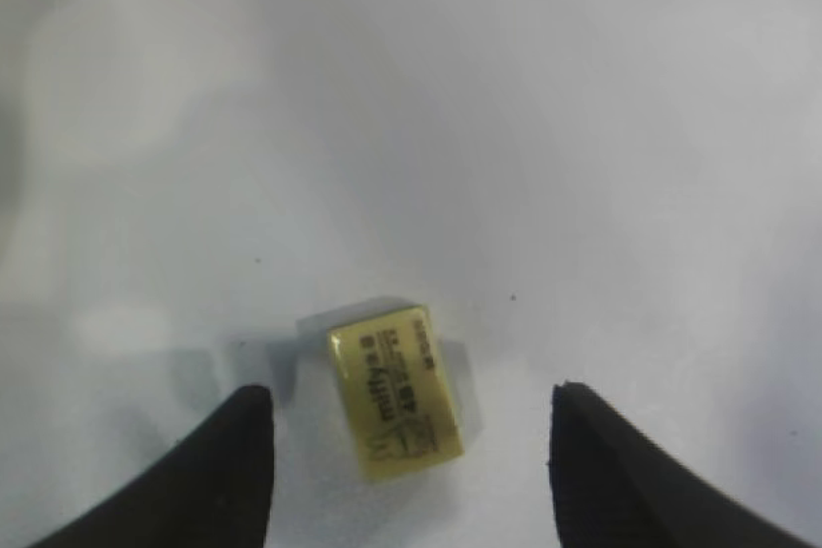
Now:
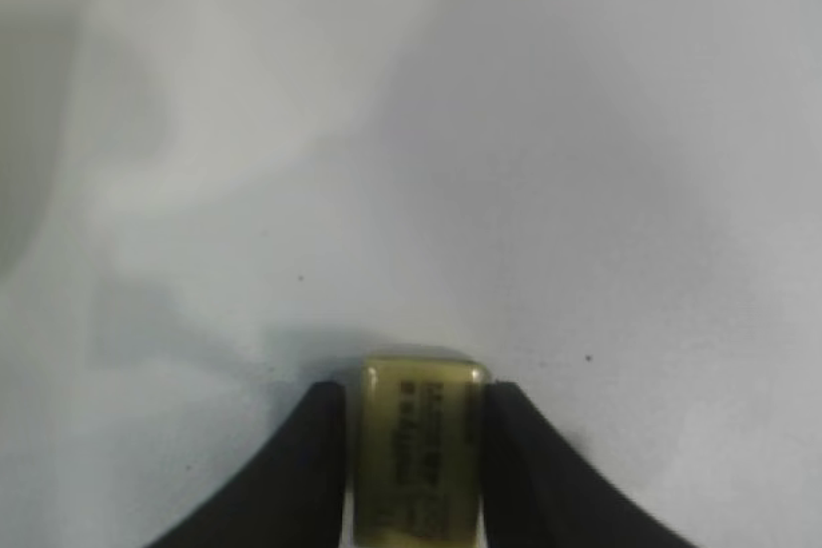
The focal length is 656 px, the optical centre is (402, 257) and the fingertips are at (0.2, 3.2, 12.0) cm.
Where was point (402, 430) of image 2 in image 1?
[374, 377]
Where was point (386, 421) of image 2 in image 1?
[359, 375]
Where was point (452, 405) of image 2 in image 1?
[407, 343]
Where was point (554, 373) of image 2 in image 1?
[485, 313]
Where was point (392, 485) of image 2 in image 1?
[381, 423]
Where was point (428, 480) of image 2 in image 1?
[408, 409]
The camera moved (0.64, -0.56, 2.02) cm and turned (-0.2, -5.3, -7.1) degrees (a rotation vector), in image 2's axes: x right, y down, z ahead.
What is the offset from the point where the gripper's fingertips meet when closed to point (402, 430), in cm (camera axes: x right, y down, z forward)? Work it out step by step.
In image 1: (374, 377)
Lens distortion: small
Without the rotation = (374, 377) rotated by (0.2, 5.3, 7.1) degrees = (420, 374)
Parallax in y = 374 - 430 = -56 px
Pixels from centre = 374 - 257 = 117 px
Depth = (focal length × move down - pixels from centre × move ahead) / parallax = (656 × (-0.56) - 117 × 2.02) / (-56) = (-367.36 - 236.34) / (-56) = -603.7 / (-56) = 10.8 cm
Right of the camera = (x - centre x) × depth / focal length = (402 - 402) × 10.8 / 656 = 0.0 cm
Down from the camera = (y - centre y) × depth / focal length = (430 - 257) × 10.8 / 656 = 2.8 cm
Offset = (right, down, depth) - fingertips = (0.0, 2.8, 10.8) - (0.2, 3.2, 12.0) = (-0.2, -0.4, -1.2) cm
Would the fingertips close on that exact spot? yes
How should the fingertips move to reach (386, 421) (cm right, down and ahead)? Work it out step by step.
In image 1: (359, 375)
Lens distortion: small
Without the rotation = (359, 375) rotated by (0.2, 5.3, 7.1) degrees = (406, 370)
Parallax in y = 370 - 421 = -51 px
Pixels from centre = 370 - 257 = 113 px
Depth = (focal length × move down - pixels from centre × move ahead) / parallax = (656 × (-0.56) - 113 × 2.02) / (-51) = (-367.36 - 228.26) / (-51) = -595.62 / (-51) = 11.7 cm
Right of the camera = (x - centre x) × depth / focal length = (386 - 402) × 11.7 / 656 = -0.3 cm
Down from the camera = (y - centre y) × depth / focal length = (421 - 257) × 11.7 / 656 = 2.9 cm
Offset = (right, down, depth) - fingertips = (-0.3, 2.9, 11.7) - (0.2, 3.2, 12.0) = (-0.5, -0.3, -0.3) cm
Would the fingertips close on that exact spot? yes
